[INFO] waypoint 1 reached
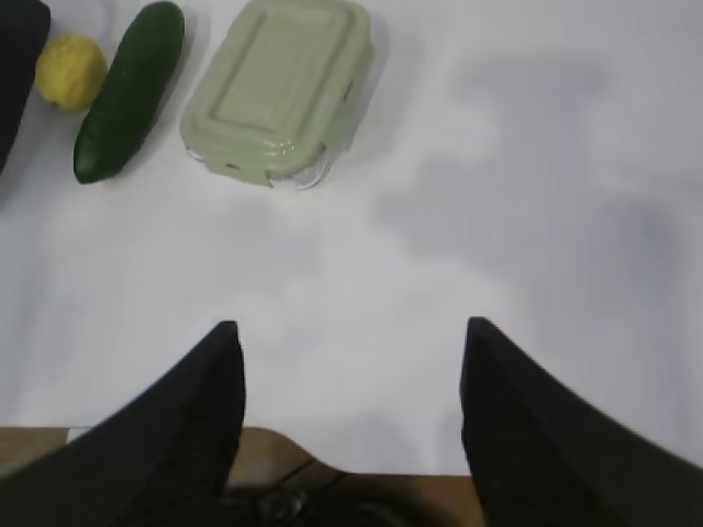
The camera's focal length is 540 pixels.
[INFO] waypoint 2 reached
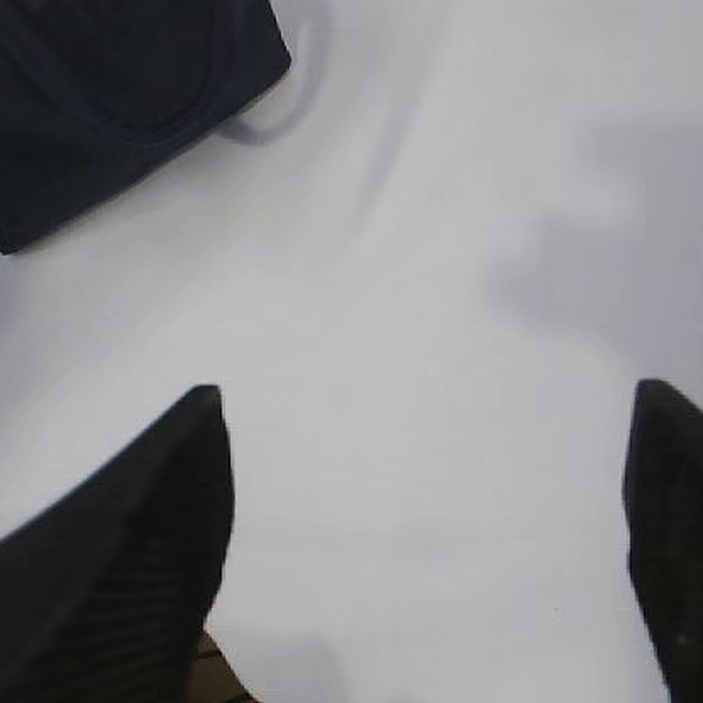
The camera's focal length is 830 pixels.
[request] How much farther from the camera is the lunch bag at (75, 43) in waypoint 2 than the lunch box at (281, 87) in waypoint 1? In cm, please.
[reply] 7.8 cm
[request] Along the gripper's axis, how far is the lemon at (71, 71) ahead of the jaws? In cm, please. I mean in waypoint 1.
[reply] 35.3 cm
